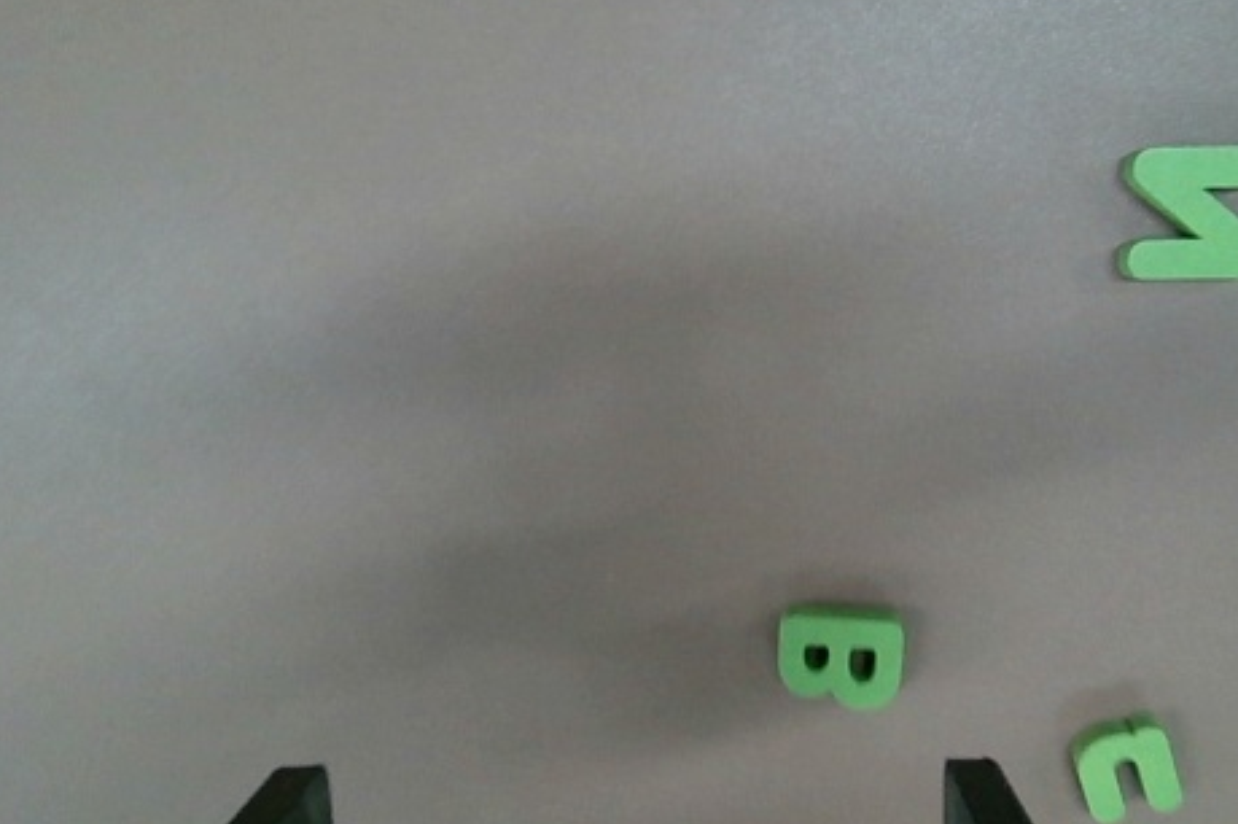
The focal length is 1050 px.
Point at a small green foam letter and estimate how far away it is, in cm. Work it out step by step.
Location: (843, 653)
Edges: (778, 653), (904, 660)
Span in pixels = sqrt((904 - 778)**2 + (660 - 653)**2) = 126 px
Actual span ~ 3.2 cm
Depth = focal length * actual span / span in pixels = 1050 * 3.2 / 126 = 26.7 cm
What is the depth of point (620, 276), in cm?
25.3
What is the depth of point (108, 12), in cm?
25.0
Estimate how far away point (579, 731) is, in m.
0.281
